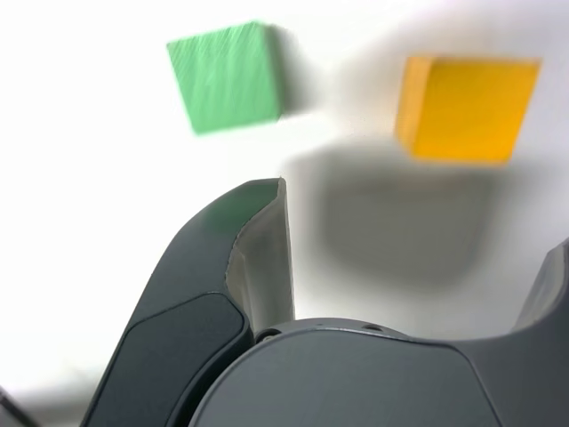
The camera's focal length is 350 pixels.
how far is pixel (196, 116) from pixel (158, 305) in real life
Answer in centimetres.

9.6 cm

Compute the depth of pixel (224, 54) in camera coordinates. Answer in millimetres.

136 mm

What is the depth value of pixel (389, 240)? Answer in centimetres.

21.1 cm

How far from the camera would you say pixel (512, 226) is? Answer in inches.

7.9 in

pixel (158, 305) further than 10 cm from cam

no

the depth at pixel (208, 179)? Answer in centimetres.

20.4 cm

